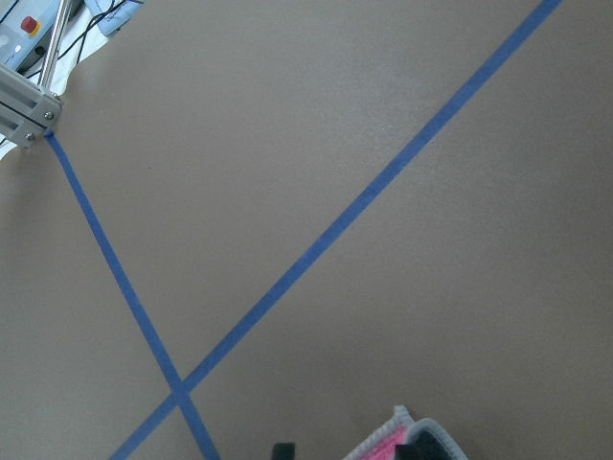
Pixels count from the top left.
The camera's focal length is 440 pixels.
Nearer to camera: point (541, 168), or point (16, 420)?
Answer:
point (541, 168)
Depth order question: does point (348, 263) come after point (155, 63) going away from the camera?
Answer:
No.
Of point (206, 351) and point (77, 338), is the latter farther from the camera?
Answer:
Yes.
At what distance from the camera does point (40, 365) appear (centimetres)? Just the number.
Answer:
37.2
